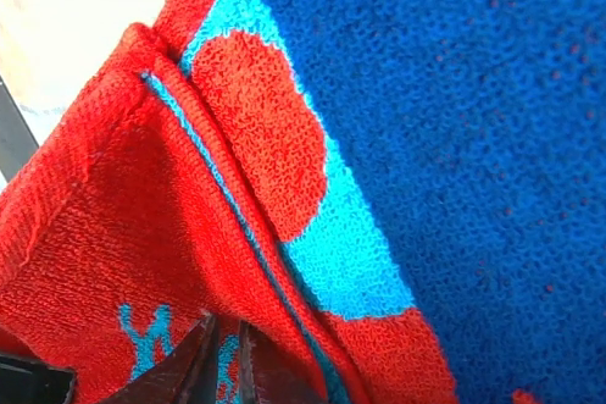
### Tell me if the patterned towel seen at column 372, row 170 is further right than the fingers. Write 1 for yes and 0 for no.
1

